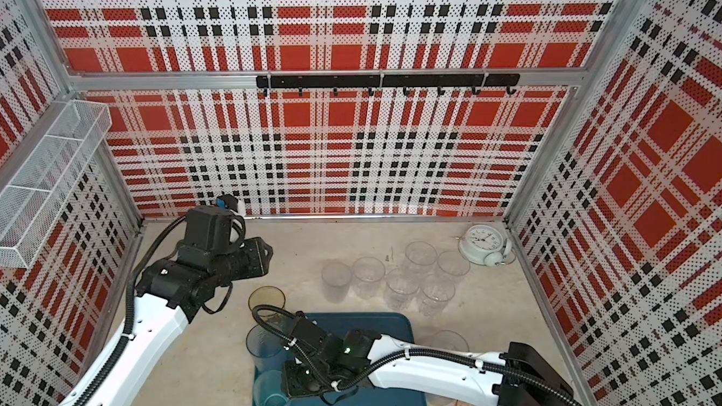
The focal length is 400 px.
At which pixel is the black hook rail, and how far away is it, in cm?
(477, 80), 90.2 cm
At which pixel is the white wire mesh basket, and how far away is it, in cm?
(12, 234), 69.3 cm
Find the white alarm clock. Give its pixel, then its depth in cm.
(484, 244), 110.8 cm
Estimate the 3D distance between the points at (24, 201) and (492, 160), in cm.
113.2
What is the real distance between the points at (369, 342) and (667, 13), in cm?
82.3
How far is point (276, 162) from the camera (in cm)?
113.2
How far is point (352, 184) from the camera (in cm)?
120.8
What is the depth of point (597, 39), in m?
0.86
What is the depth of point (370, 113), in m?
1.01
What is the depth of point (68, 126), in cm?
92.1
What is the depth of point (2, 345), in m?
0.74
